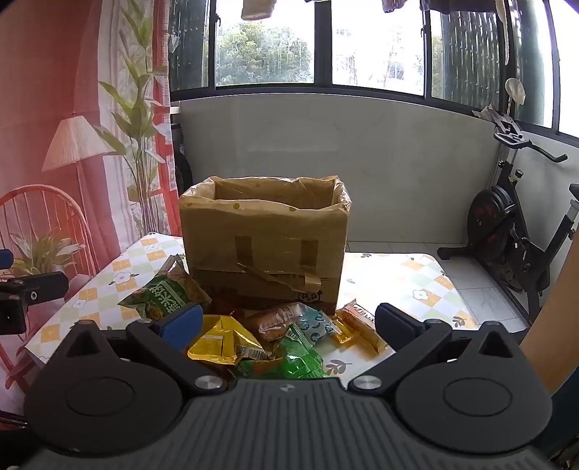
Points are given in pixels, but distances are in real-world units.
The segment joining the spot at pixel (175, 24) and the spot at pixel (431, 116) has a length of 1.89 meters.
Along the camera's viewing axis, the spot at pixel (386, 68) is 1.44 meters out.
Relative to the camera, the spot at pixel (431, 116) sits at a depth of 1.42 meters.
